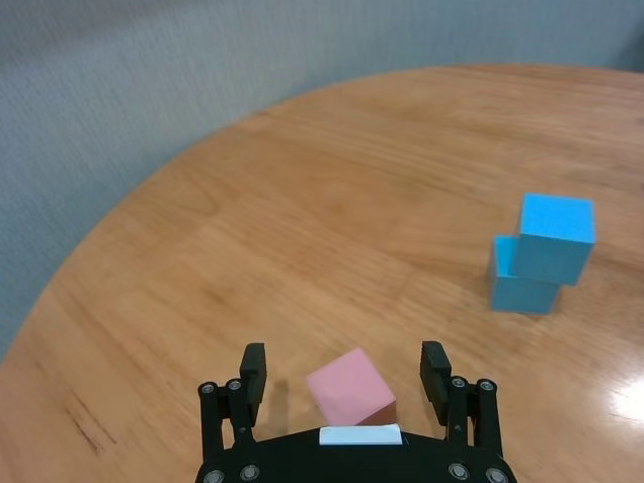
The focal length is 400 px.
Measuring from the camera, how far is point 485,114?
1.191ft

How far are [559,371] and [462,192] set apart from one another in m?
0.14

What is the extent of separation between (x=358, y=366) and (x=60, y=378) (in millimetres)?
187

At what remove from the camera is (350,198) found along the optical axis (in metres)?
0.31

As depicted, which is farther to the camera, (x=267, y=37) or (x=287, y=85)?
(x=287, y=85)

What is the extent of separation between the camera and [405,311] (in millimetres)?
232

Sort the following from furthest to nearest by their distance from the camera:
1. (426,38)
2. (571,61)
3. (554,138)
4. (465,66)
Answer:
(571,61), (426,38), (465,66), (554,138)

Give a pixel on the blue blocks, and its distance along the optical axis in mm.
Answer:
(542, 252), 184 mm

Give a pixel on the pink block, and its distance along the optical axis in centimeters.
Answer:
(350, 388), 17.3 centimeters

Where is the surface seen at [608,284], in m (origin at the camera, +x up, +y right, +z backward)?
(-0.024, 0.161, -0.223)

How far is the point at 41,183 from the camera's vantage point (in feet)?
1.17

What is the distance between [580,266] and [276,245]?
0.18 meters

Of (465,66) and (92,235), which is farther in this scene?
(465,66)

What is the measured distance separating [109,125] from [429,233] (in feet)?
1.00

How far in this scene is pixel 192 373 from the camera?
226mm

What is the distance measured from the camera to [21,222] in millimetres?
361

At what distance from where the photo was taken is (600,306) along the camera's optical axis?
0.702 ft

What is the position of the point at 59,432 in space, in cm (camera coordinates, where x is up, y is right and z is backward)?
(-10.4, -14.3, -21.2)

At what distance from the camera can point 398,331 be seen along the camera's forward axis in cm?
22.3
